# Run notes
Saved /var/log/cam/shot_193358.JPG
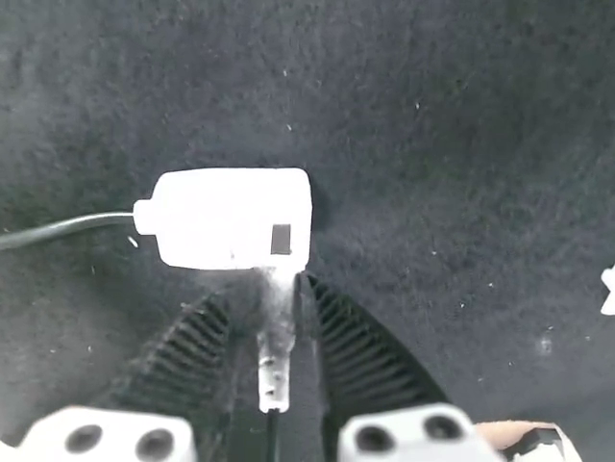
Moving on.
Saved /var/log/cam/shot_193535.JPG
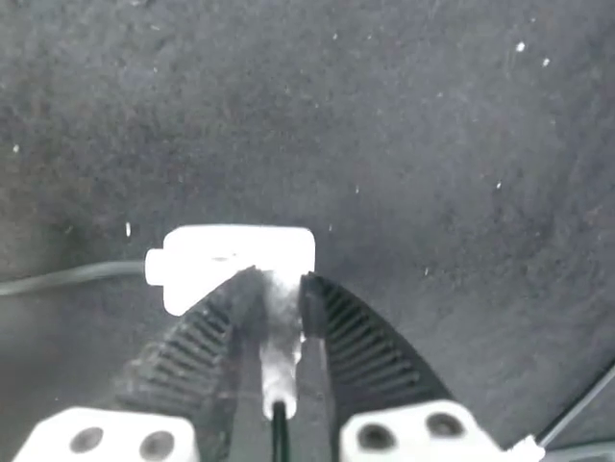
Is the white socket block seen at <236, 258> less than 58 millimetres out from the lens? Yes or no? no
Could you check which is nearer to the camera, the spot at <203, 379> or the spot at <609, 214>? spot at <203, 379>
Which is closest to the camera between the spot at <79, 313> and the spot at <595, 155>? spot at <595, 155>
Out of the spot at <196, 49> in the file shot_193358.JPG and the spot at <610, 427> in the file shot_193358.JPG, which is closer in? spot at <196, 49> in the file shot_193358.JPG
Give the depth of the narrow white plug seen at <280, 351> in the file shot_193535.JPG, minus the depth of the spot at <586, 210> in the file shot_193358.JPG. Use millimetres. -27
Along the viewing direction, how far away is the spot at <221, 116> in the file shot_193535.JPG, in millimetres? 119
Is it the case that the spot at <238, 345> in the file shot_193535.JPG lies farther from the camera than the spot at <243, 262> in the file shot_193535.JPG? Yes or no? no
